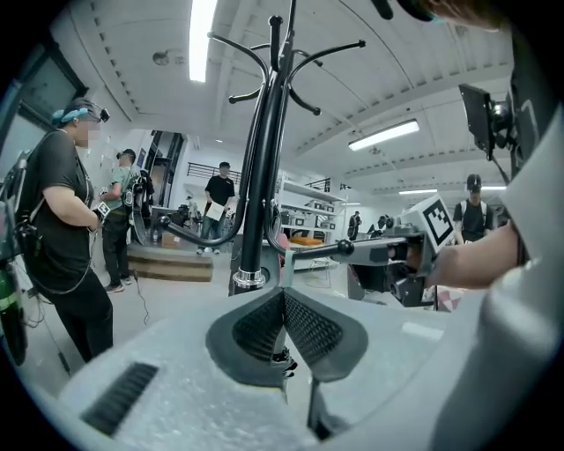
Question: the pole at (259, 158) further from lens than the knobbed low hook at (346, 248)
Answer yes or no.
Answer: yes

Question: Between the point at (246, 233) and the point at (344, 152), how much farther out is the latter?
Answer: 8.4 ft.

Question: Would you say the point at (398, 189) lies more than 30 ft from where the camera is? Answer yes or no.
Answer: no

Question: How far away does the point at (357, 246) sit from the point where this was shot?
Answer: Depth: 0.6 ft.

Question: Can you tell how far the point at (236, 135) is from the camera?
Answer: Depth: 8.0 ft.

